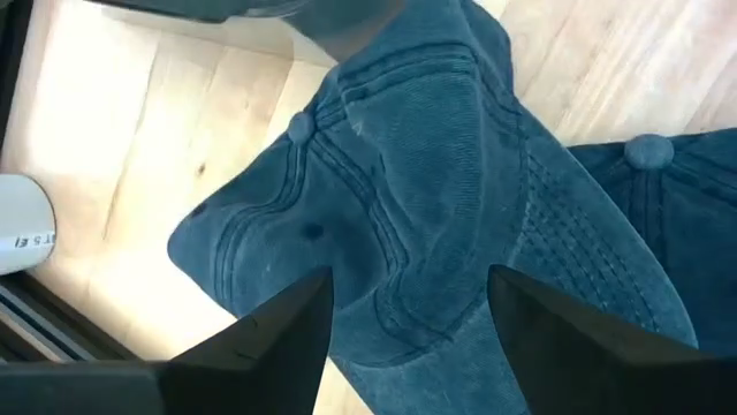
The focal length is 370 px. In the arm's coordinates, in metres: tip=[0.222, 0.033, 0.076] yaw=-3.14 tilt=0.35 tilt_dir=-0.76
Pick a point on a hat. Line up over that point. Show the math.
Hat: pixel (416, 186)
Spot straight below the gripper: (420, 254)
Offset right in the picture ≈ -0.003 m
Offset up in the picture ≈ 0.025 m
Picture right, in the arm's axes = (cos(yaw), sin(yaw)) = (cos(-3.14), sin(-3.14)) = (-1.000, -0.002)
Picture up, in the arm's axes = (-sin(yaw), cos(yaw)) = (0.002, -1.000)
Move = offset right × picture right + offset up × picture up = -0.003 × (-1.000, -0.002) + 0.025 × (0.002, -1.000) = (0.003, -0.025) m
Goal = tip + move = (0.222, 0.033) + (0.003, -0.025) = (0.225, 0.008) m
Distance to move = √(0.003² + (-0.025)²) = 0.025 m
Lined up already (within 0.02 m)? 0.025 ≥ 0.02, so no
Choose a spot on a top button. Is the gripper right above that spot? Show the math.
Top button: pixel (648, 150)
Spot straight below the gripper: (420, 254)
Offset right in the picture ≈ 0.090 m
Offset up in the picture ≈ 0.040 m
Picture right, in the arm's axes = (cos(yaw), sin(yaw)) = (cos(-3.14), sin(-3.14)) = (-1.000, -0.002)
Picture up, in the arm's axes = (-sin(yaw), cos(yaw)) = (0.002, -1.000)
Move = offset right × picture right + offset up × picture up = 0.090 × (-1.000, -0.002) + 0.040 × (0.002, -1.000) = (-0.090, -0.040) m
Goal = tip + move = (0.222, 0.033) + (-0.090, -0.040) = (0.132, -0.007) m
Distance to move = √((-0.090)² + (-0.040)²) = 0.098 m
Lined up (within 0.02 m)? 0.098 ≥ 0.02, so no
